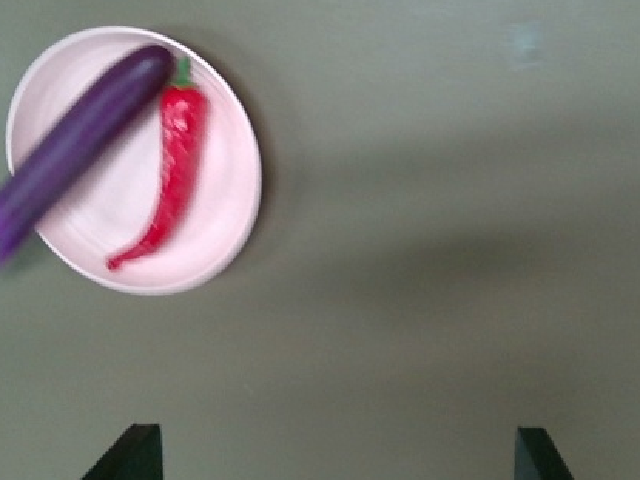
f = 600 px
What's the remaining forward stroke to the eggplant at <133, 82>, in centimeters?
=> The eggplant at <133, 82> is 26.0 centimeters ahead.
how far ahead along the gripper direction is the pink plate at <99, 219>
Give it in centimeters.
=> Roughly 31.4 centimeters.
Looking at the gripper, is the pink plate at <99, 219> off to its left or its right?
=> Left, judging by the image.
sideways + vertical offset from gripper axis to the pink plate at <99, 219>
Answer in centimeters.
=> The in-plane displacement from the gripper axis to the pink plate at <99, 219> amounts to 21.4 centimeters to the left and 2.8 centimeters up.
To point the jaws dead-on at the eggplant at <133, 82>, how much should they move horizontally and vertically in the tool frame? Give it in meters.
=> In the tool frame, pointing the fingers straight at the eggplant at <133, 82> calls for a shift of 0.161 meters to the left and 0.129 meters up.
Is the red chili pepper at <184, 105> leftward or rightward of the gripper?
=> Left, I think.
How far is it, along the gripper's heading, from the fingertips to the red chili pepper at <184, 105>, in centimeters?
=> Roughly 26.5 centimeters ahead of the tips.
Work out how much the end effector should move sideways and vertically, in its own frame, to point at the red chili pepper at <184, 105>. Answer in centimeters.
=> It's 12.7 centimeters to the left and 11.4 centimeters up.
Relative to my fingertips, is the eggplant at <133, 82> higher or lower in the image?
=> The eggplant at <133, 82> is higher in the image.
